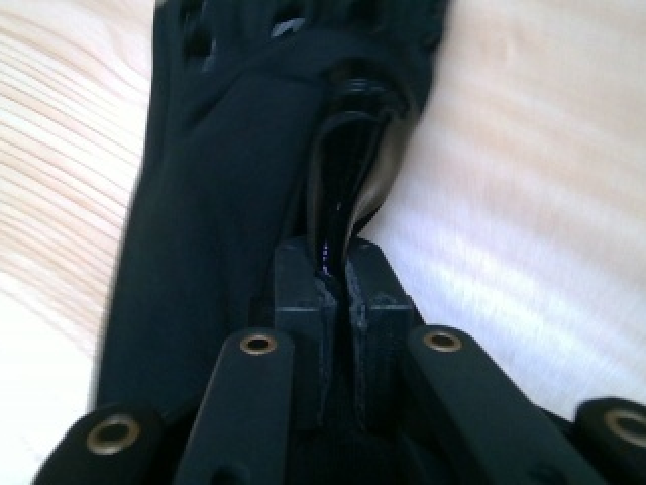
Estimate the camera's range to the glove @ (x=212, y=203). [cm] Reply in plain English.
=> From where the picture was taken, the glove @ (x=212, y=203) is about 11.9 centimeters away.
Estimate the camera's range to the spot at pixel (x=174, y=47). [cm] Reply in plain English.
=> From where the picture was taken, the spot at pixel (x=174, y=47) is about 15.6 centimeters away.
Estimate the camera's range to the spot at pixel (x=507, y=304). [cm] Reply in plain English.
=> From where the picture was taken, the spot at pixel (x=507, y=304) is about 13.3 centimeters away.
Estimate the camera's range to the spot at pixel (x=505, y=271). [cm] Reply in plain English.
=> From where the picture was taken, the spot at pixel (x=505, y=271) is about 13.7 centimeters away.
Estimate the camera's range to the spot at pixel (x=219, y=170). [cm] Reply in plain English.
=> From where the picture was taken, the spot at pixel (x=219, y=170) is about 12.2 centimeters away.
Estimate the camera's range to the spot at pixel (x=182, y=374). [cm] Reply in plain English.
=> From where the picture was taken, the spot at pixel (x=182, y=374) is about 10.1 centimeters away.
